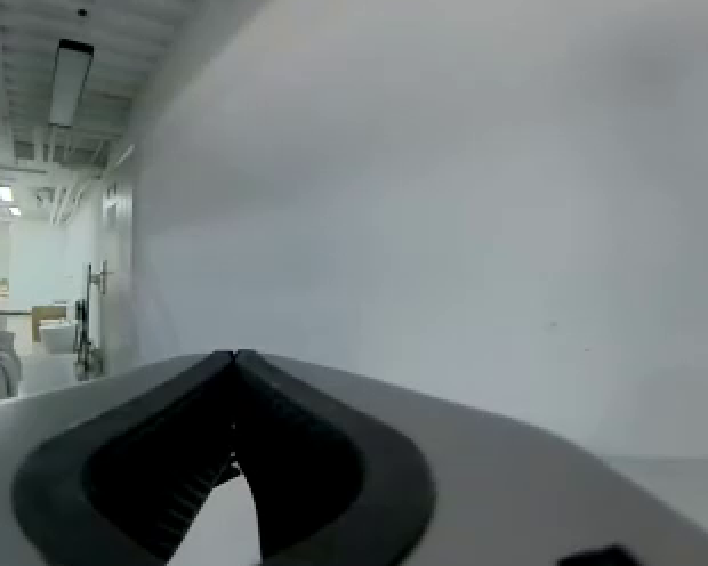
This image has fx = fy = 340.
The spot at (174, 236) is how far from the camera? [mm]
The depth is 1616 mm.
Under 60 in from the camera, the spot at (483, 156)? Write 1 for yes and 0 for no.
1
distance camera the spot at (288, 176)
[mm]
It's roughly 979 mm from the lens.
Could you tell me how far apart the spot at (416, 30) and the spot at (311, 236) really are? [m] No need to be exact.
Around 0.57 m.
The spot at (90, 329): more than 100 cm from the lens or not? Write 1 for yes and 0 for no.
1
